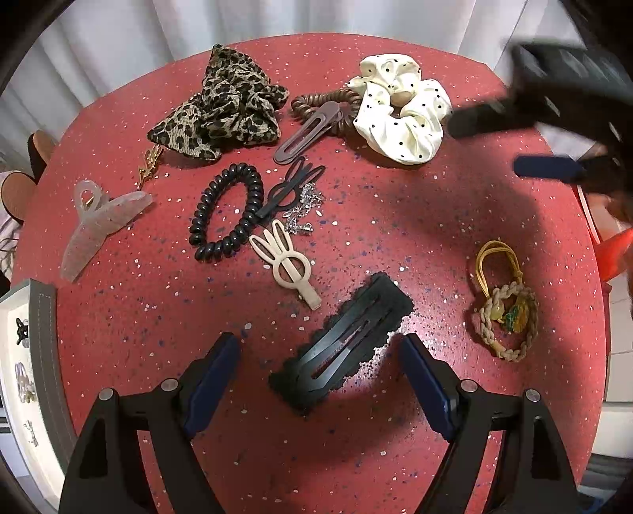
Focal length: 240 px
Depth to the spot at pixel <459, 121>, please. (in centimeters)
The depth of the spot at pixel <459, 121> is 8.3 cm.
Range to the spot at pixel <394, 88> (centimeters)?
In this image, the depth of the spot at pixel <394, 88> is roughly 13.8 cm.
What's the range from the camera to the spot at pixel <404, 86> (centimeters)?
The range from the camera to the spot at pixel <404, 86> is 13.5 cm.
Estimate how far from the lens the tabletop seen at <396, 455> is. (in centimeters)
The camera is separated from the tabletop seen at <396, 455> by 10.2 cm.
